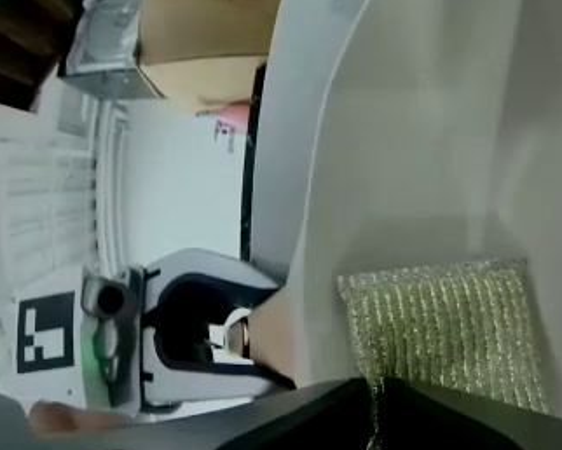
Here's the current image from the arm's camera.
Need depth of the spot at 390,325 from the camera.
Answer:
Approximately 10.3cm
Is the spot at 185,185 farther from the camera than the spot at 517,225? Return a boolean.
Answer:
True
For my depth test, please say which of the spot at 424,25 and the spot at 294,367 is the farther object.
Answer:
The spot at 294,367
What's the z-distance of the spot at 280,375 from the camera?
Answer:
Approximately 14.7cm
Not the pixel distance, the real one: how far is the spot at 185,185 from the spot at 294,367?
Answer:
Approximately 304.2cm
